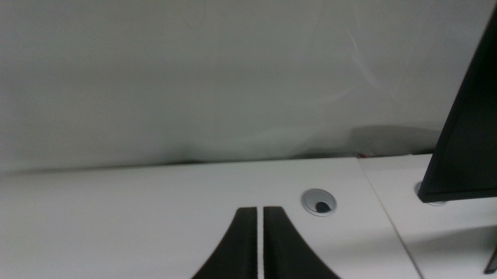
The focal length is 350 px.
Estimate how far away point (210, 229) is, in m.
0.493
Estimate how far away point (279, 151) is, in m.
0.668
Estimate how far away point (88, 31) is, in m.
0.443
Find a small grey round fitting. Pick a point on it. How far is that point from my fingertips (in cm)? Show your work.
Where the fingertips would meet: pixel (265, 235), depth ≈ 11.9 cm
Small grey round fitting: pixel (318, 200), depth ≈ 55.5 cm
Forward = object depth - fingertip depth = 55.5 - 11.9 = 43.6 cm
Right of the fingertips ≈ 11.2 cm
Down from the fingertips ≈ 6.1 cm
Straight-line distance = √(forward² + right² + down²) = √(43.6² + 11.2² + 6.1²) = 45.4 cm
